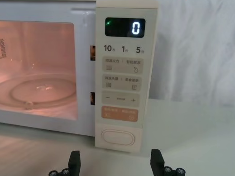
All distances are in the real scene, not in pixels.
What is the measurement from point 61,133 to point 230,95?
55.4 centimetres

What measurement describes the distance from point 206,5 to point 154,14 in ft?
1.32

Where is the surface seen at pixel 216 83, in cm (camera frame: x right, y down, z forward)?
(32.6, -1.4, 60.6)

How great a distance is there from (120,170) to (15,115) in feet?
0.76

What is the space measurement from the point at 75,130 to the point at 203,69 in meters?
0.47

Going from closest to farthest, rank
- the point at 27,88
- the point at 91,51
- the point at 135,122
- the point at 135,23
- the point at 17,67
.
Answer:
the point at 135,23
the point at 91,51
the point at 135,122
the point at 27,88
the point at 17,67

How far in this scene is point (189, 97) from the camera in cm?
63.4

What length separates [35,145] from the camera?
32.8 centimetres

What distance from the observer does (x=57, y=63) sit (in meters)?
0.60

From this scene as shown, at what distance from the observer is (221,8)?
53.7 cm

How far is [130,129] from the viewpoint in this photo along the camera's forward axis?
0.959 feet

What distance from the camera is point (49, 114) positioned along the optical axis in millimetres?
349

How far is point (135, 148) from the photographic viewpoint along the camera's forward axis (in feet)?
1.00

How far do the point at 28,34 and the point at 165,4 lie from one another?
444 mm

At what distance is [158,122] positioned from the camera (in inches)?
17.30

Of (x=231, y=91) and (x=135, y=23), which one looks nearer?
(x=135, y=23)

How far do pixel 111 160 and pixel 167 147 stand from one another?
0.388ft

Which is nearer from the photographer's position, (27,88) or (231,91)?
(27,88)

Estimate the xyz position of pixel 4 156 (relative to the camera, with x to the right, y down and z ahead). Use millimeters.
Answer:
(-199, 120, 295)

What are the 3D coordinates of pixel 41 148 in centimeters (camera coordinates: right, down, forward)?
(-14.4, 11.3, 32.1)

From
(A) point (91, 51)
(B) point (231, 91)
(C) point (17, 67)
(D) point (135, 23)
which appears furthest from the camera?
(B) point (231, 91)

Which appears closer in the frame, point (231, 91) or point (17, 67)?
point (17, 67)

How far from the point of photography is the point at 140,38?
0.796 feet
